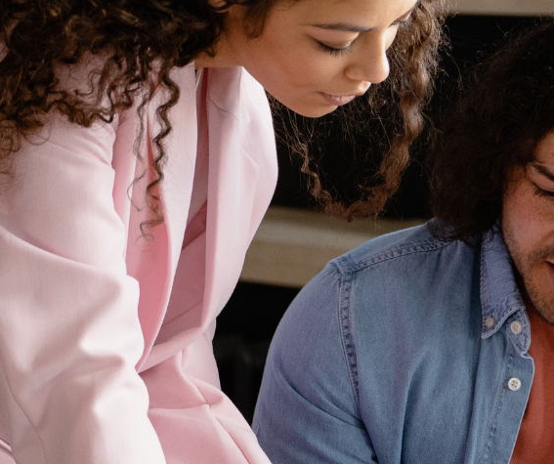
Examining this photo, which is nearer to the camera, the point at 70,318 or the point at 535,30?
the point at 70,318

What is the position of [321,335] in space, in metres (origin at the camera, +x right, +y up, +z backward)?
(0.05, -0.12, -1.56)

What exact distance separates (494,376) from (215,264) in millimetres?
482

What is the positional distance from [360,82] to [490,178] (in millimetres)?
607

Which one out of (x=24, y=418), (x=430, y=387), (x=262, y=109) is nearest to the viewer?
(x=24, y=418)

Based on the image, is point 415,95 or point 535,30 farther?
point 535,30

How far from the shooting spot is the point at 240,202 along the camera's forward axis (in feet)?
4.08

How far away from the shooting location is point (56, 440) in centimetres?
90

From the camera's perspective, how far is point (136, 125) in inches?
41.3

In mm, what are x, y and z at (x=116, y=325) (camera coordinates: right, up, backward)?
(-116, -68, -935)

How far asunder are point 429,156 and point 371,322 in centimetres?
33

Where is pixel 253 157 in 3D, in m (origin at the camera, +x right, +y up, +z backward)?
(-0.02, 0.07, -1.26)

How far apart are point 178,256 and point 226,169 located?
4.2 inches

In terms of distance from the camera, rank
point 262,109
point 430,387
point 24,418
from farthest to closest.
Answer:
1. point 430,387
2. point 262,109
3. point 24,418

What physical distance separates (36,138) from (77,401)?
198mm

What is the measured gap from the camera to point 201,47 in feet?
3.40

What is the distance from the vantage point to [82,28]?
0.96 meters

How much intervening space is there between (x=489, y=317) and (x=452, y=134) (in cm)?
29

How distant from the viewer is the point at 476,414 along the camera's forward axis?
152cm

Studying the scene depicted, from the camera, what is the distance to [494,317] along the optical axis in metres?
1.57

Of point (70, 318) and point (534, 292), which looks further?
point (534, 292)

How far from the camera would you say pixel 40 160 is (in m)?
0.94

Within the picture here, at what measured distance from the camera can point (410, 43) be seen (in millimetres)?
1304
